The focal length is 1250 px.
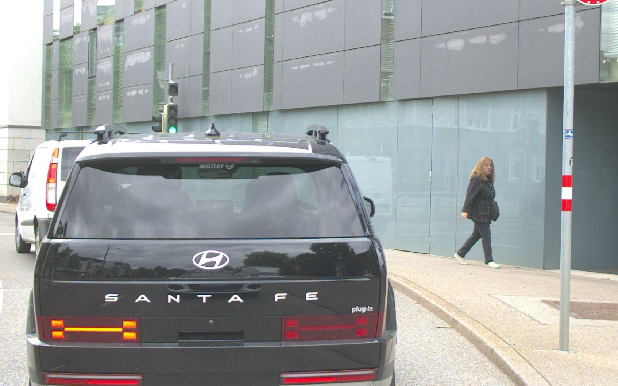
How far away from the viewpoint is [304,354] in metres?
5.61

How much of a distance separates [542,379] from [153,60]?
29354mm

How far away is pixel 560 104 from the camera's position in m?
19.0

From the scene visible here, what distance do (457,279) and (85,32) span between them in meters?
30.2

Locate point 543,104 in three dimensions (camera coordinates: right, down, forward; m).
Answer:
(3.64, -1.37, 19.41)

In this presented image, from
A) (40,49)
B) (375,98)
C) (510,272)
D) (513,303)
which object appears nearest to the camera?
(513,303)

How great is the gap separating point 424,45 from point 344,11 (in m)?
3.57

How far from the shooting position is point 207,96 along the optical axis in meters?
32.7

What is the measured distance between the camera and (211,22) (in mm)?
32387

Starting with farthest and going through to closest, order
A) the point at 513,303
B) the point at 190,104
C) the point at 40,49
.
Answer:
the point at 40,49, the point at 190,104, the point at 513,303

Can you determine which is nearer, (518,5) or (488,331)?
(488,331)

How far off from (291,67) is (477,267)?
10.1 meters

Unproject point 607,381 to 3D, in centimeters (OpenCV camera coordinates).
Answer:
(206, 129, 862)

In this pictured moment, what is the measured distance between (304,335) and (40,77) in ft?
164

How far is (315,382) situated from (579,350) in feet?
15.6

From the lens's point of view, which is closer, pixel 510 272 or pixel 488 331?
pixel 488 331

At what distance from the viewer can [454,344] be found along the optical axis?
10.7 meters

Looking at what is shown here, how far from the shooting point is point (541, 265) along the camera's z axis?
19.5m

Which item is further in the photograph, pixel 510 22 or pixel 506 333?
pixel 510 22

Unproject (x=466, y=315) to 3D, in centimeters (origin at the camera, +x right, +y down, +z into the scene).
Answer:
(151, 116, 1198)

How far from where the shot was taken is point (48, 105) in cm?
5402

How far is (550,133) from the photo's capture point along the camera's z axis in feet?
63.3

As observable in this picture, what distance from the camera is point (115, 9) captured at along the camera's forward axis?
41.2 m
